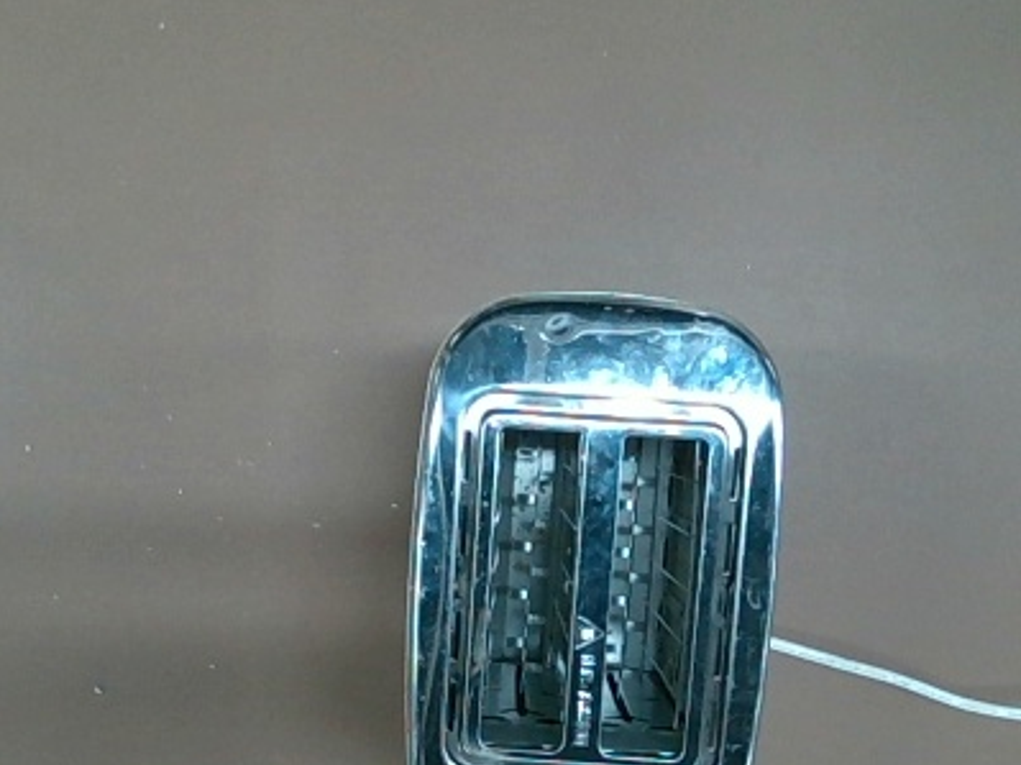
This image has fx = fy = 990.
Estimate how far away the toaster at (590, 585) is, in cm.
42.4
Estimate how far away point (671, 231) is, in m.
0.584
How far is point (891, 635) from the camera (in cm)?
60.1
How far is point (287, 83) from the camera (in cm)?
58.1
